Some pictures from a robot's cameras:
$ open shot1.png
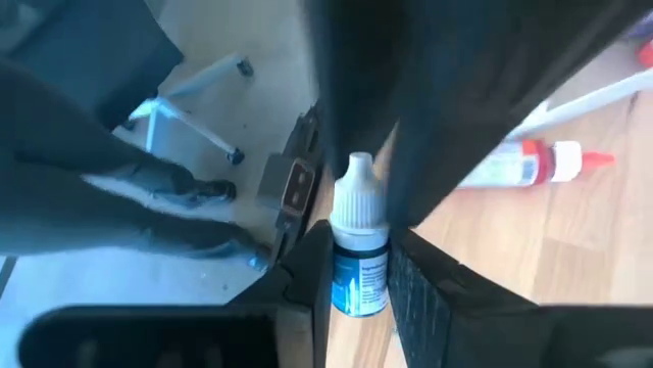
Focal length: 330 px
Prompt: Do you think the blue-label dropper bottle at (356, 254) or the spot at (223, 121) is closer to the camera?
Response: blue-label dropper bottle at (356, 254)

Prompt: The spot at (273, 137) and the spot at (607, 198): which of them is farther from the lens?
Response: spot at (273, 137)

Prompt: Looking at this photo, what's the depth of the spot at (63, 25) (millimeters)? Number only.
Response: 971

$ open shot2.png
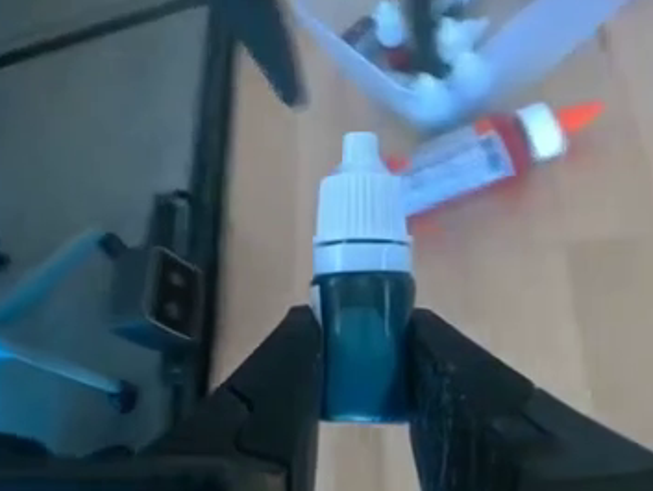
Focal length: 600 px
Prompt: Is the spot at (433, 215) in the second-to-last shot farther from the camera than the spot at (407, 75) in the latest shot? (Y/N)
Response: N.

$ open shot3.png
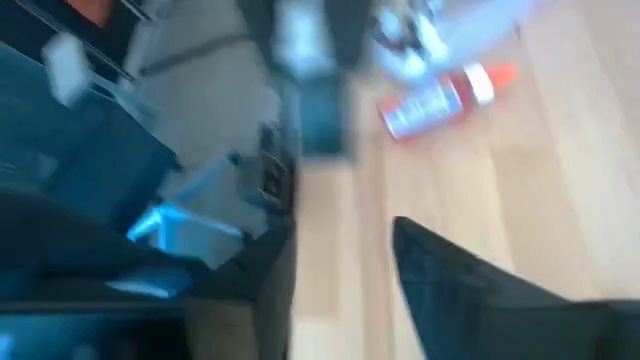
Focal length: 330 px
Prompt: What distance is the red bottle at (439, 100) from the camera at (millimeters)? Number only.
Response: 279

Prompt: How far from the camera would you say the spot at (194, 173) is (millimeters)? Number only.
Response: 1611

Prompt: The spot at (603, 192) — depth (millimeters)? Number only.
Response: 232

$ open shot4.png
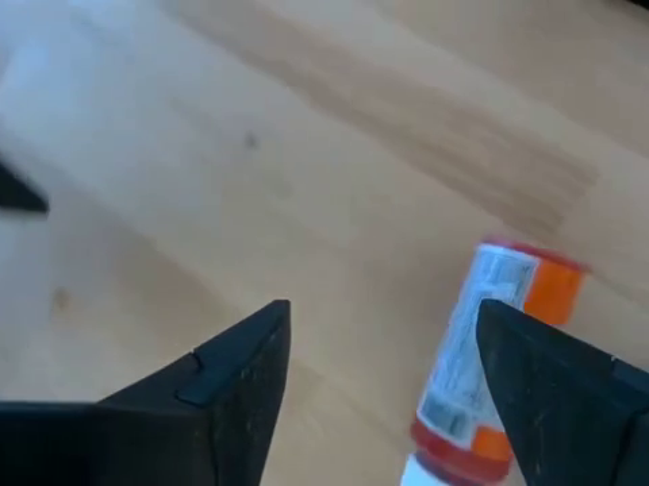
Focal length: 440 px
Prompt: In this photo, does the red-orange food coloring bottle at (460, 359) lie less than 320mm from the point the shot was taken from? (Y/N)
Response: Y.

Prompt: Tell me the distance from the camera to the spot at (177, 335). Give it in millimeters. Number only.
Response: 194

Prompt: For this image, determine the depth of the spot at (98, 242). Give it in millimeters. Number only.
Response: 206

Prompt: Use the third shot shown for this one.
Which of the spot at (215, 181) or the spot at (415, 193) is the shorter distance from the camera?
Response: spot at (415, 193)

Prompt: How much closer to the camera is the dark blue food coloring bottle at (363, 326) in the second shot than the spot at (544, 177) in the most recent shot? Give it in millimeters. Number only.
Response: 64

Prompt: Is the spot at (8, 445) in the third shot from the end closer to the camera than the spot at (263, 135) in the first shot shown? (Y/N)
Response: Y.

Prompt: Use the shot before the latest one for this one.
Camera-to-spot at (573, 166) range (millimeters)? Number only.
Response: 245

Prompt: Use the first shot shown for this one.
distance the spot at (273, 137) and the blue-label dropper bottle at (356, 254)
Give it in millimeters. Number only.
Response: 1218

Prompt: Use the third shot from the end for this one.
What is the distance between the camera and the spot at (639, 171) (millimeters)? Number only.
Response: 299

